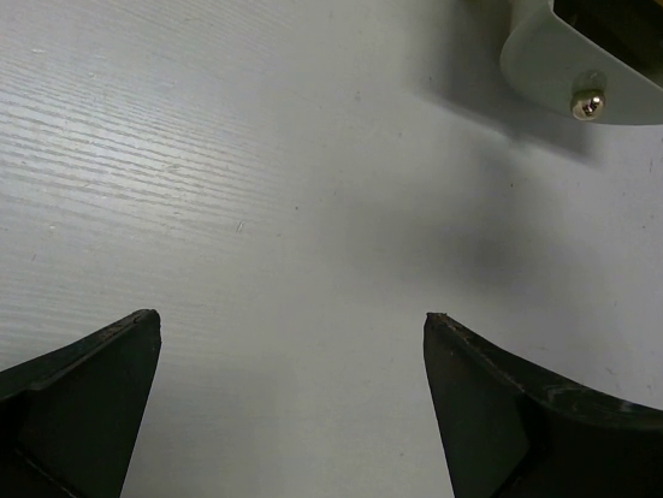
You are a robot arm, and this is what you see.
The camera depth at the spot at pixel (343, 65) is 31 cm.
The camera sees the spot at pixel (481, 93) at a depth of 39 cm.
Weighing the spot at pixel (296, 225) against the spot at pixel (22, 143) for camera distance, the nearer is the spot at pixel (22, 143).
